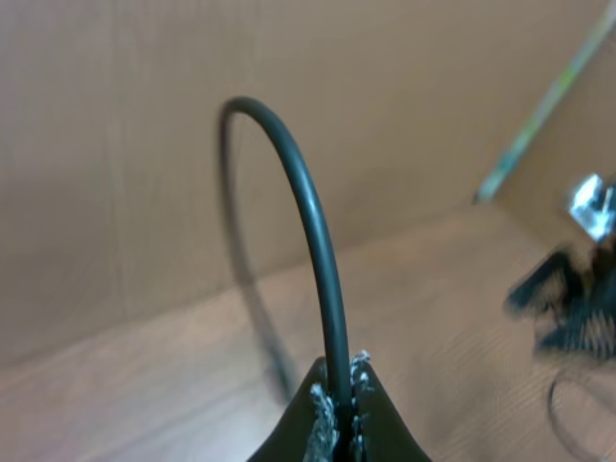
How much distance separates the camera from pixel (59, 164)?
408 millimeters.
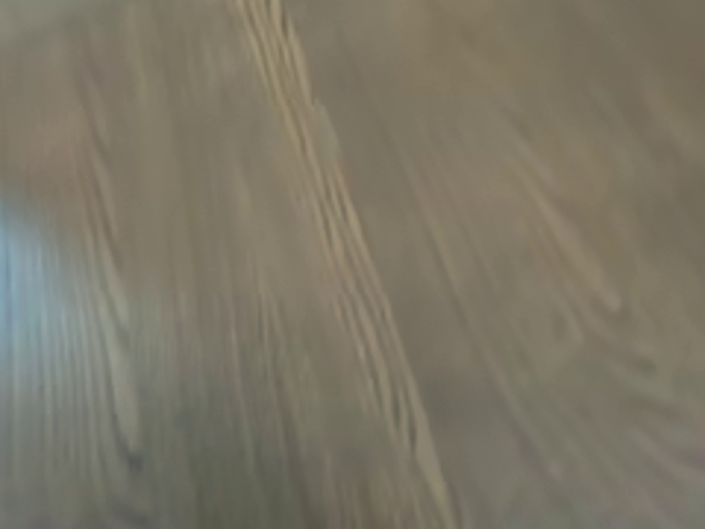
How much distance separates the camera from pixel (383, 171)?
642 millimeters.
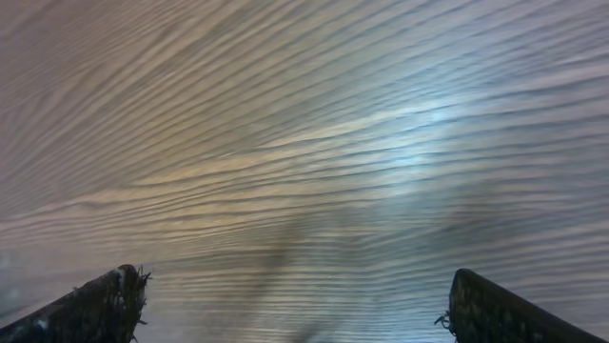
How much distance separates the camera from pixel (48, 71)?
328 millimeters.
